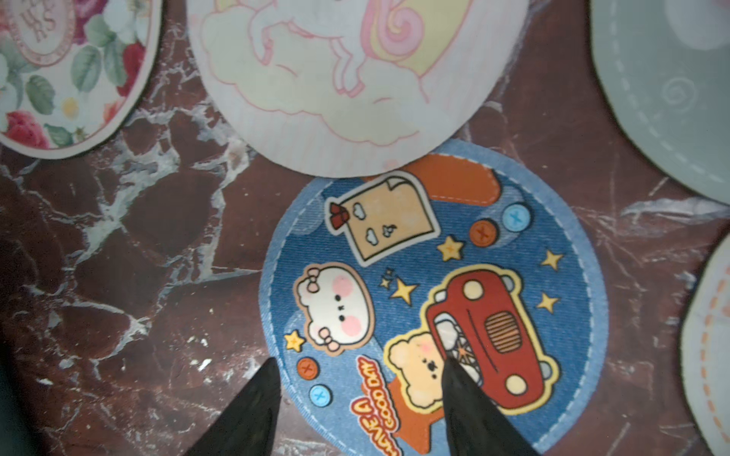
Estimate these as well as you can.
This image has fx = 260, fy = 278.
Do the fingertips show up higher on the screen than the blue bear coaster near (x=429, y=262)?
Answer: No.
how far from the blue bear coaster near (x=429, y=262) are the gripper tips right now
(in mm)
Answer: 65 millimetres.
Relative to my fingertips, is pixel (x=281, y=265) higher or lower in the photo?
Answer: Higher.
